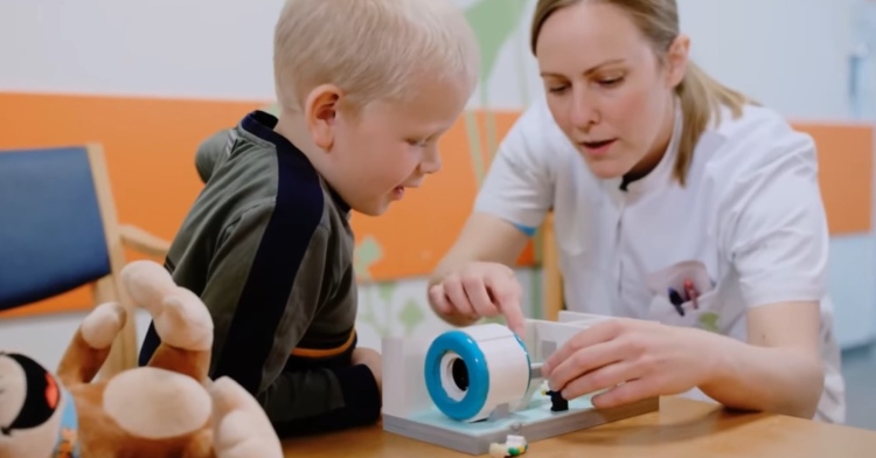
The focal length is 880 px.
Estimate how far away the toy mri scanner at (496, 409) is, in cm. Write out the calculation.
Edge pixels: (400, 434), (654, 397)
Physical size ≈ 21.1 cm
Size in the image = sqrt((654 - 400)^2 + (434 - 397)^2) = 257 px
Depth = focal length * physical size / size in the image = 880 * 21.1 / 257 = 72.2 cm
